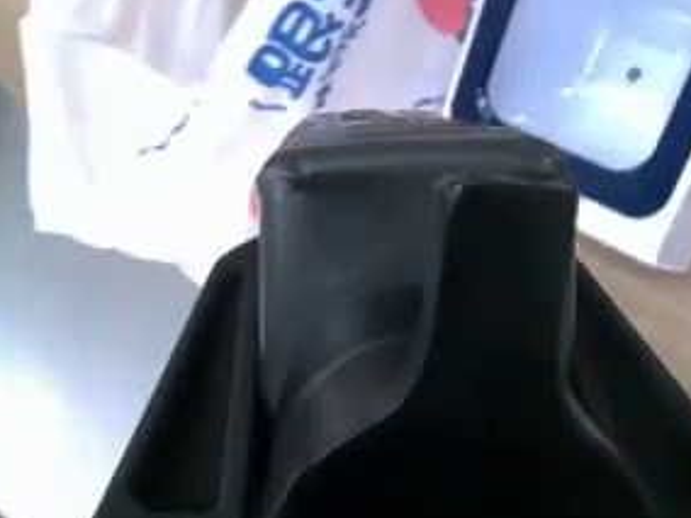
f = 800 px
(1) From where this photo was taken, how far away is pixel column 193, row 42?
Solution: 40 cm
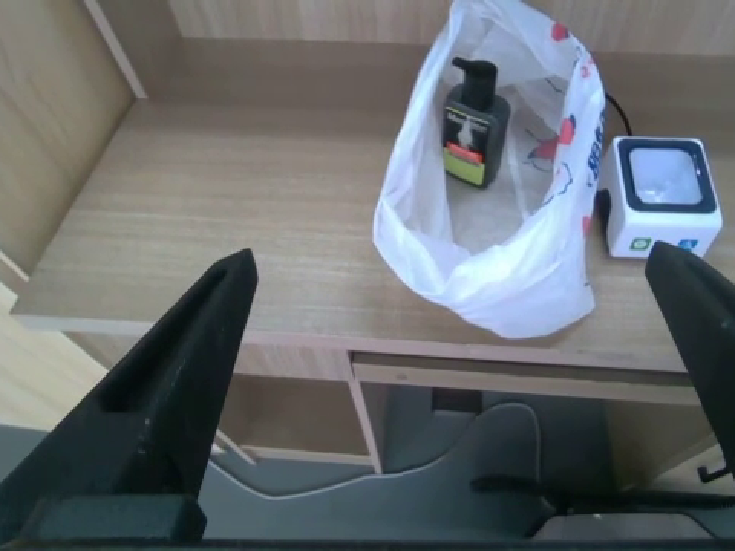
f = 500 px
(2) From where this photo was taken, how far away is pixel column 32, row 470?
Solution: 7 cm
